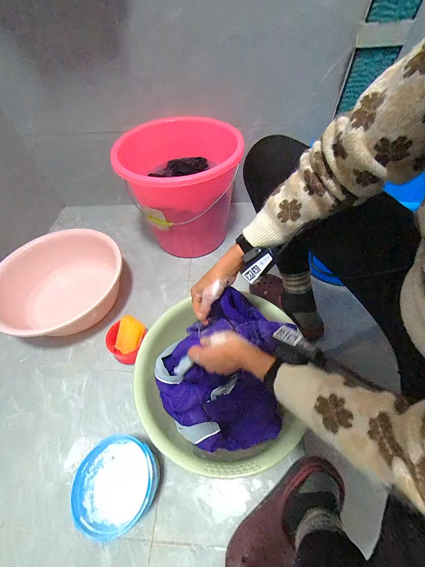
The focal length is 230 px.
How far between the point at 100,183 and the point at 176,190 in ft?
1.90

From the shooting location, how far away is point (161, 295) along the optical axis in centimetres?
74.6

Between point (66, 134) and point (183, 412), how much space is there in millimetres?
915

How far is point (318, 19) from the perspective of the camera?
2.082 ft

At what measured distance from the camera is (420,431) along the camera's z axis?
174 mm

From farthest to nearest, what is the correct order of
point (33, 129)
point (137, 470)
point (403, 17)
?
point (33, 129) > point (403, 17) > point (137, 470)

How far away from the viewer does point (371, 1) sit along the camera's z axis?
0.52 meters

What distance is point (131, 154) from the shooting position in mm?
726

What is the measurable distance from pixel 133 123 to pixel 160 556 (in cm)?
117.5

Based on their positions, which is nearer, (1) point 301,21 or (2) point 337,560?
(2) point 337,560

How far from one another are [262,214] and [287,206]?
0.04 metres

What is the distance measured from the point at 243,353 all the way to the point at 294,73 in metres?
0.85

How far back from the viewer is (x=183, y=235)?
72.0cm

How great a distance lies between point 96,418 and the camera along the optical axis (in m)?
0.55

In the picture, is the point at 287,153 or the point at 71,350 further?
the point at 71,350

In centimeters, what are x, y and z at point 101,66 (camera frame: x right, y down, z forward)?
(-23.5, -45.8, 49.3)

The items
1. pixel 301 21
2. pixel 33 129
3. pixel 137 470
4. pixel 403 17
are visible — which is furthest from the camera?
pixel 33 129

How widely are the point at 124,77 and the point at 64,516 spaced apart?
1.02 metres

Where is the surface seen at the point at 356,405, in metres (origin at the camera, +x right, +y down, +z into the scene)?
(0.138, 0.116, 0.223)

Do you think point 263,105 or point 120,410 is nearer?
point 120,410

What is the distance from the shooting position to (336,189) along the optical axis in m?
0.31

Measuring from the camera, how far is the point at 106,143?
853 millimetres

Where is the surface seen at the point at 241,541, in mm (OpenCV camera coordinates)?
(49, 437, 397)
